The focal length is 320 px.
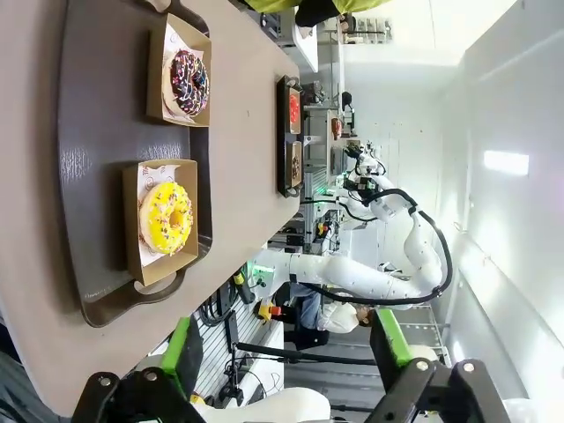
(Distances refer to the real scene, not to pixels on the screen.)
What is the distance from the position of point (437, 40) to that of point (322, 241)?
328.3 centimetres

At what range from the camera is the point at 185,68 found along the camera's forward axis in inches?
14.96

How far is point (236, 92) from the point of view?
2.110 ft

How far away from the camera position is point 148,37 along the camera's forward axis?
1.149 feet

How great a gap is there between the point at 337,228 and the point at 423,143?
94.82 inches

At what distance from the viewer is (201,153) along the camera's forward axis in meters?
0.492

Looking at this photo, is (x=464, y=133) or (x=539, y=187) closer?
(x=539, y=187)

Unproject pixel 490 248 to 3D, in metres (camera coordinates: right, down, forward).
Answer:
(2.302, 0.354, 2.981)

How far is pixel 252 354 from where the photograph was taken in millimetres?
1165

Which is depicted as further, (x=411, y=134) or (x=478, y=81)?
(x=411, y=134)

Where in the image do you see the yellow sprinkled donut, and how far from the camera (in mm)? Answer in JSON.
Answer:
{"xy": [166, 218], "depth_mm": 385}

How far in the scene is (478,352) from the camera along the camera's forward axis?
289.6 cm

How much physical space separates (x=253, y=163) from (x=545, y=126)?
2.679m

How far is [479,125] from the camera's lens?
3.264 metres

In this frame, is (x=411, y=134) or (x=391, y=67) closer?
(x=391, y=67)

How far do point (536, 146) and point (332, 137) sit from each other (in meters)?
1.884

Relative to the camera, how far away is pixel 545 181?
2022 millimetres

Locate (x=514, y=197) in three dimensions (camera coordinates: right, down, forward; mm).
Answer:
(2297, -178, 2557)
